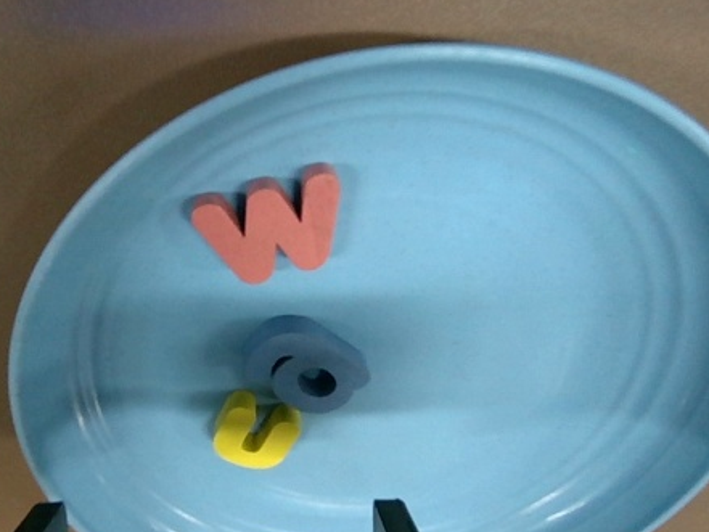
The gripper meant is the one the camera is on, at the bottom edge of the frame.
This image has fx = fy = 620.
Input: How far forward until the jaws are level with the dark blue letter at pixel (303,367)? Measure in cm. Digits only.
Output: 1.2
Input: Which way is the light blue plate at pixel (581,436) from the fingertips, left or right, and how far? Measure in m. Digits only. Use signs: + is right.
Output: +0.112
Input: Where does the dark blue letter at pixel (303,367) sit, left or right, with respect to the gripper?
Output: right
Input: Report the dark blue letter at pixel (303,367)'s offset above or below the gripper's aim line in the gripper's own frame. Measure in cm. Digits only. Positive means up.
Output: +3.8
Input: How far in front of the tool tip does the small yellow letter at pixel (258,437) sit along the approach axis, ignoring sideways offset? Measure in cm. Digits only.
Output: 2.9
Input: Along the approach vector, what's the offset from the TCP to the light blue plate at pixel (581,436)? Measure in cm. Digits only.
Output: 3.1
